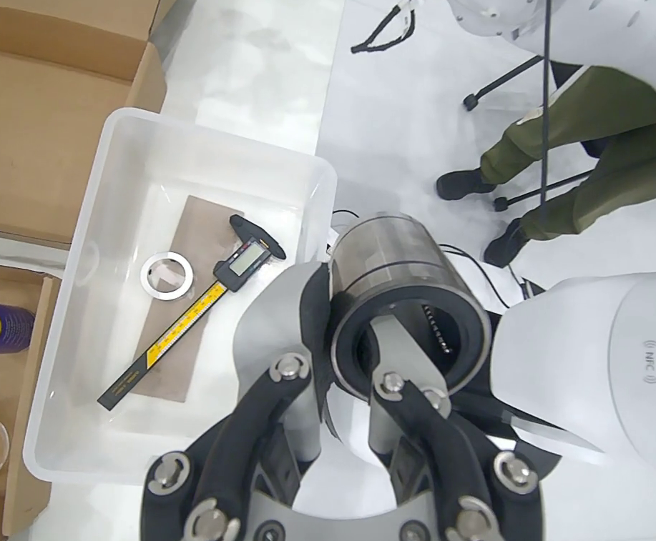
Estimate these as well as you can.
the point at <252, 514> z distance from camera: 0.061 meters
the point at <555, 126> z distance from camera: 0.939 meters
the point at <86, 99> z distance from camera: 0.389 meters
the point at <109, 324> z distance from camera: 0.345 meters
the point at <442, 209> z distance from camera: 1.325 meters
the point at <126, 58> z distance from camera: 0.373 meters
